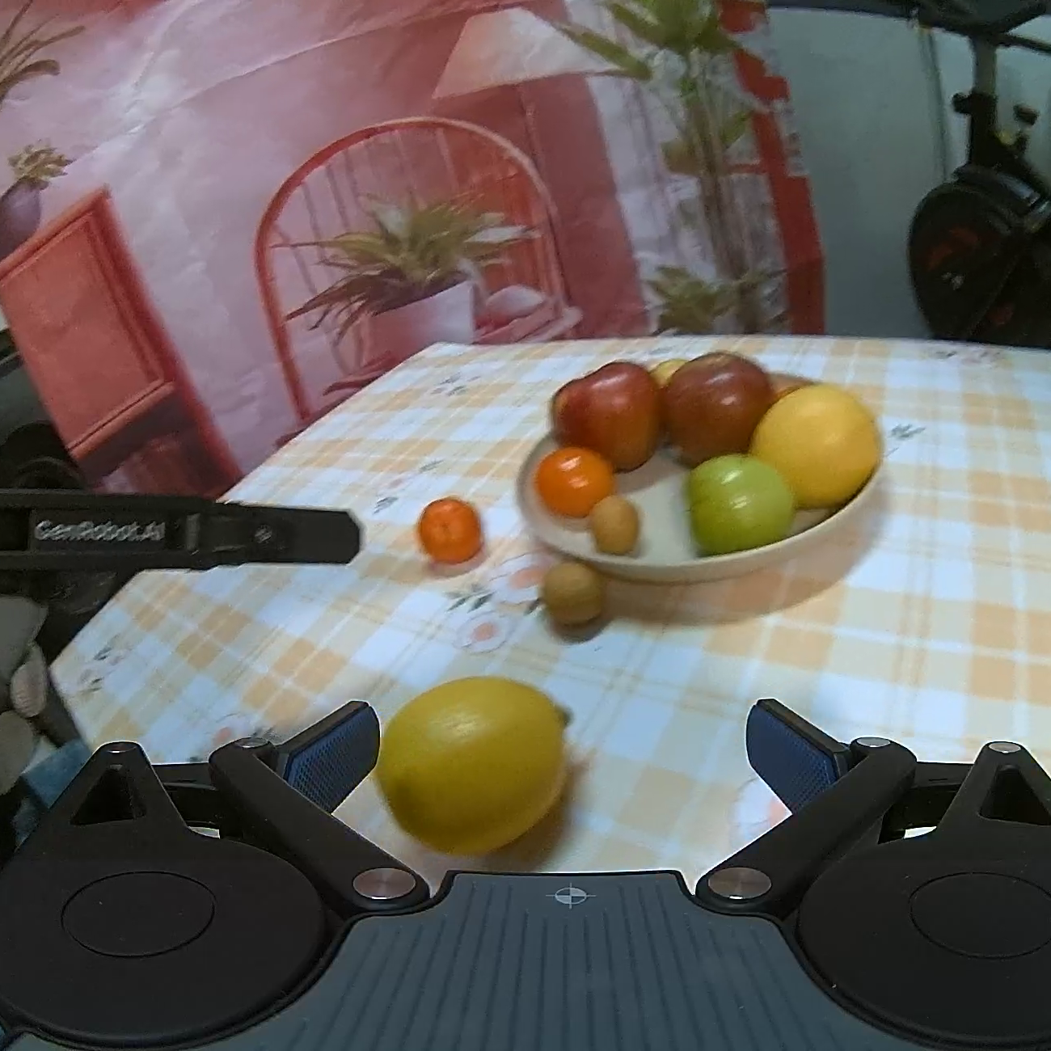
For a two-finger grasp, how wide is the green apple seen at 741,501? [millimetres] A rough figure will do. That'd be about 45 millimeters.
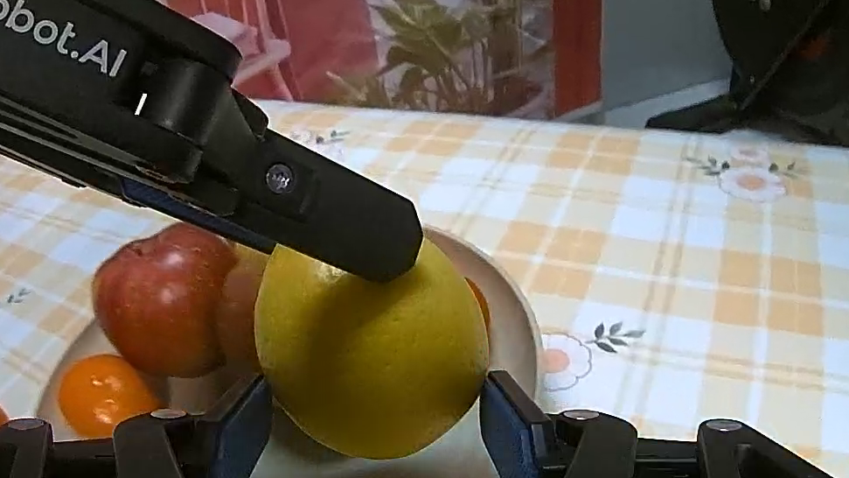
For a two-finger grasp, how wide is the lemon seen at 373,367? [millimetres] A rough figure will do. That'd be about 48 millimeters.
